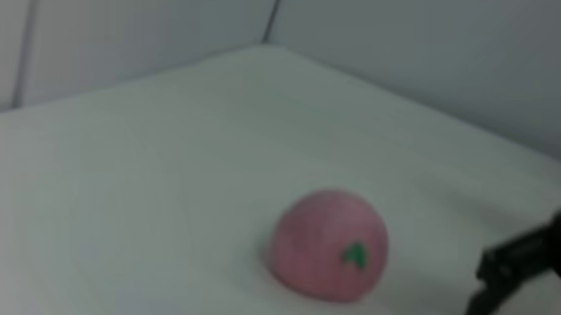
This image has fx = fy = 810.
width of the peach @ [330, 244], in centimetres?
6cm
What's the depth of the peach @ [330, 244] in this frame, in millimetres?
419mm
